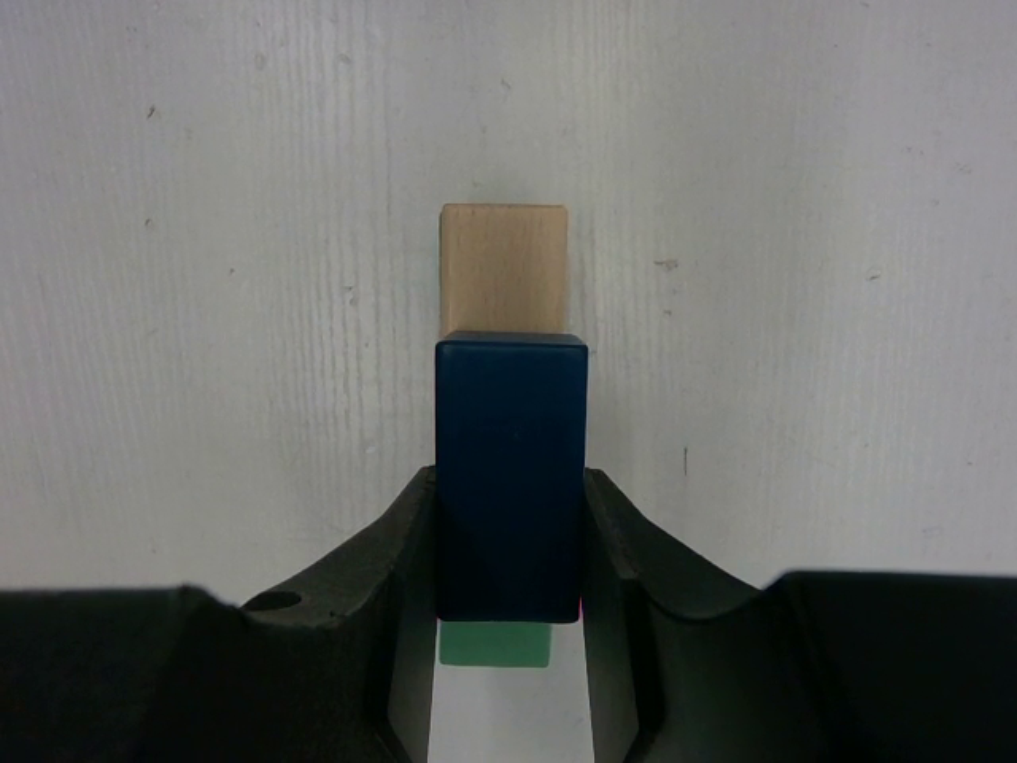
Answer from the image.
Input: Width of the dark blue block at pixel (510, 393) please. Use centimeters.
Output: About 2.9 cm
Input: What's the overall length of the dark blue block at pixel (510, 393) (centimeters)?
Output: About 5.8 cm
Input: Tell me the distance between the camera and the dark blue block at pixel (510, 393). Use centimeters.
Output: About 12.3 cm
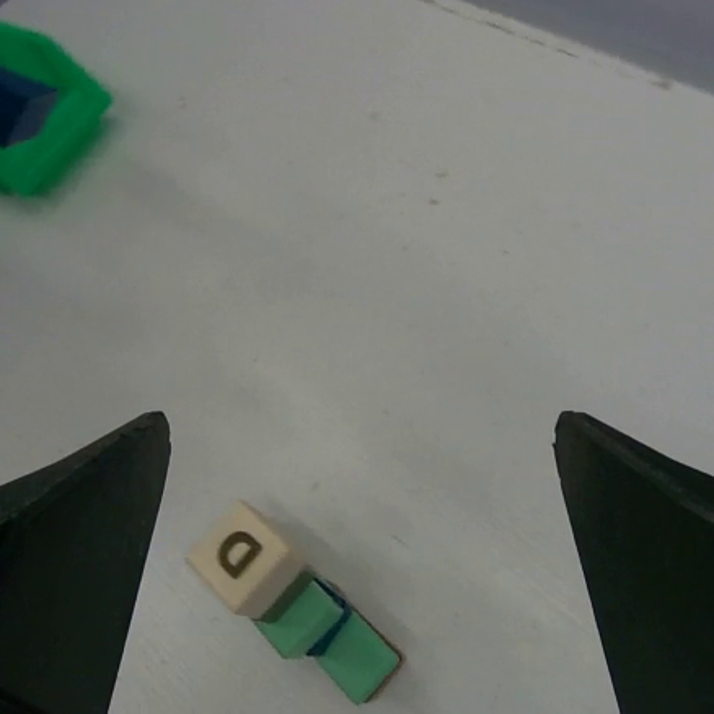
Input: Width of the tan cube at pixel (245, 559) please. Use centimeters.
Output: About 3.8 cm
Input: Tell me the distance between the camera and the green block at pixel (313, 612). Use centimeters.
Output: About 27.2 cm
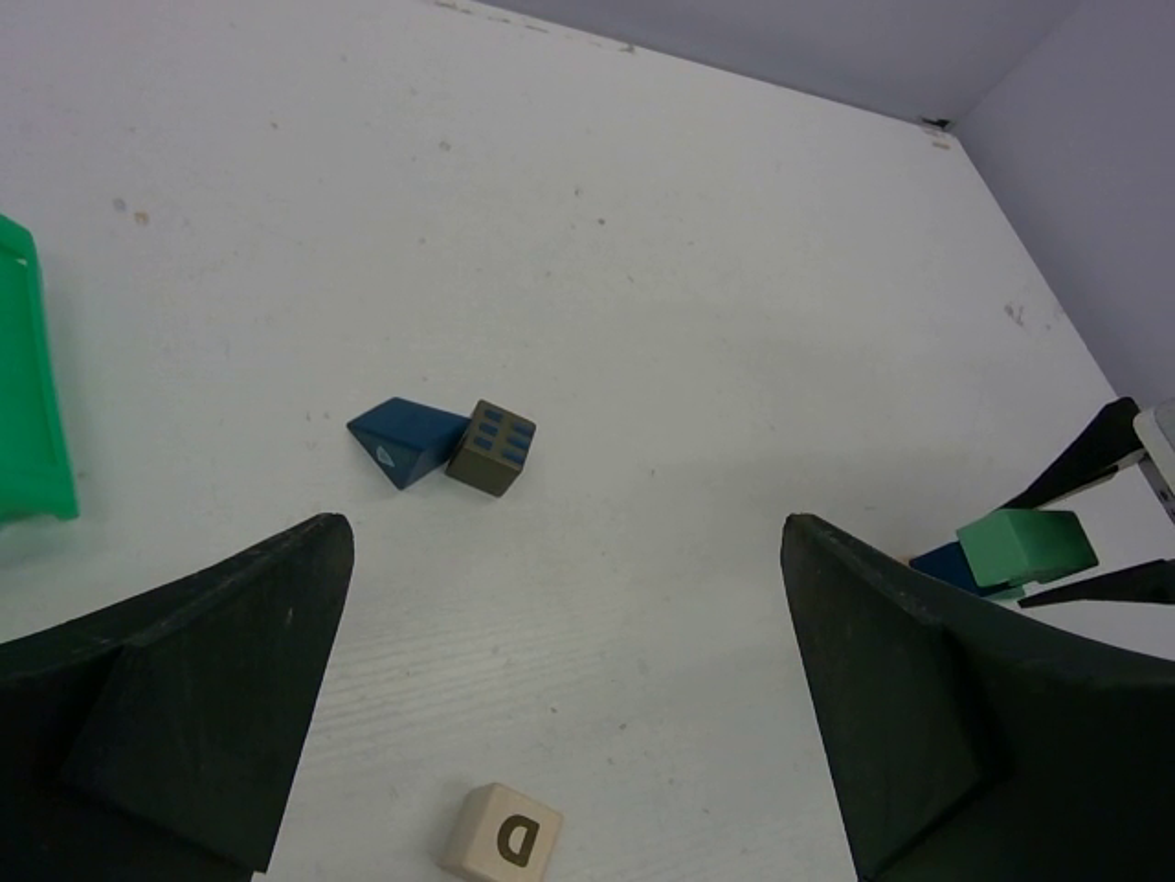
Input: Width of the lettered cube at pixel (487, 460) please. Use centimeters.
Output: About 2.9 cm
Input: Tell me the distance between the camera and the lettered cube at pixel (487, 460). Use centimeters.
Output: About 32.1 cm
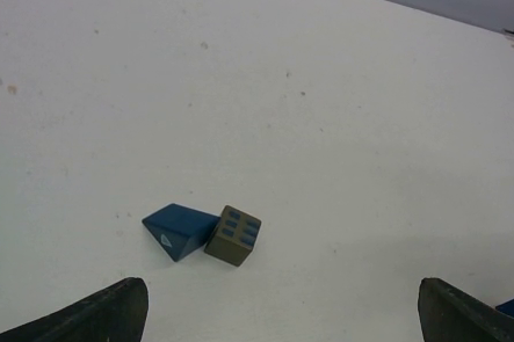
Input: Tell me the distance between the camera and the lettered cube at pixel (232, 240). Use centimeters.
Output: About 32.0 cm
